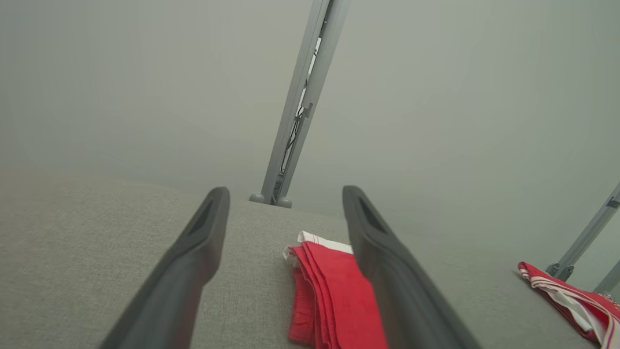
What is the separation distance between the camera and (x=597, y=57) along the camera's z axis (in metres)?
0.719

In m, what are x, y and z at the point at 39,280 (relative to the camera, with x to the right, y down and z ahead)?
(-0.221, 0.087, 0.208)

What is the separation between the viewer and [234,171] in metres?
0.715

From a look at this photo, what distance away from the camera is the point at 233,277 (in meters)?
0.278

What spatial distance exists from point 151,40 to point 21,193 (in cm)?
41.1

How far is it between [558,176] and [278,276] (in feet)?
3.121

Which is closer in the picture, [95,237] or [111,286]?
[111,286]

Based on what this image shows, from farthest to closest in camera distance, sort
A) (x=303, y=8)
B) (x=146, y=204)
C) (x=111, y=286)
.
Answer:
1. (x=303, y=8)
2. (x=146, y=204)
3. (x=111, y=286)

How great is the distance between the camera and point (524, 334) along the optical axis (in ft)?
1.125

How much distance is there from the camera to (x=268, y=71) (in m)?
0.632

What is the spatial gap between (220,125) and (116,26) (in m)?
0.292

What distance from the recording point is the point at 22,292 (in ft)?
0.639

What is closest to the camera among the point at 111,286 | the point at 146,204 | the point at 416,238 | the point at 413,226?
the point at 111,286

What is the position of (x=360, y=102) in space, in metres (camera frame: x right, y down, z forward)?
(0.123, -0.178, 0.701)

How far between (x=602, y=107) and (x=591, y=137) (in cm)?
8.5

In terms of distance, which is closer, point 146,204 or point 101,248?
point 101,248

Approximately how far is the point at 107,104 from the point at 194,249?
70.7cm

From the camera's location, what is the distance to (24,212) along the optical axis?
27.1 cm

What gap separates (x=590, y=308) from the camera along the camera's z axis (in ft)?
1.322

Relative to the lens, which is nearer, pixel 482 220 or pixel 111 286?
pixel 111 286

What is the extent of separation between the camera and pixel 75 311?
19.6 cm

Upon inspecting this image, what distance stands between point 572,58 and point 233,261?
92.8 cm

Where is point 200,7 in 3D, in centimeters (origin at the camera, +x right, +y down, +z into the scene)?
(-22.5, -34.6, 56.0)
